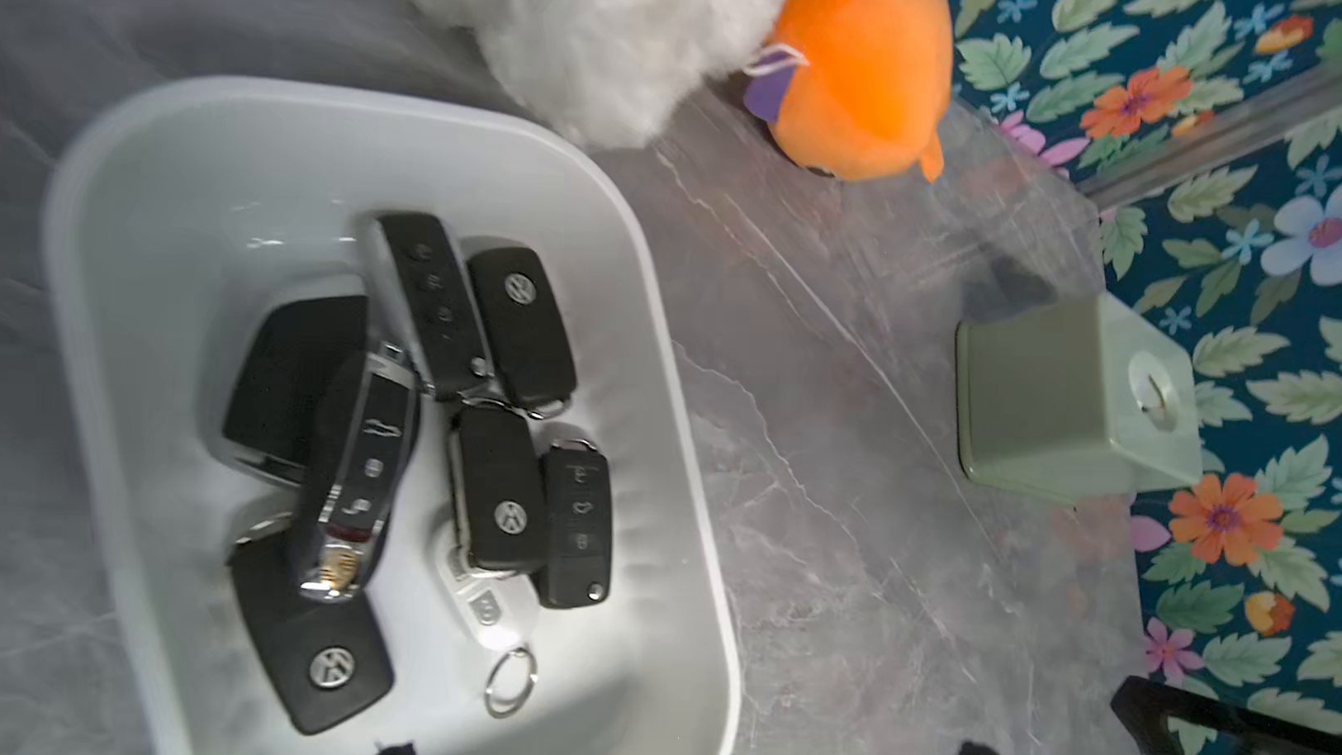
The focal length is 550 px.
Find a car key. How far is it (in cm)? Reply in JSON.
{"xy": [516, 300], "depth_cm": 23.5}
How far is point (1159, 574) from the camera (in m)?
0.653
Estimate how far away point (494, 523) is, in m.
0.210
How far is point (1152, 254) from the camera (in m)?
0.678
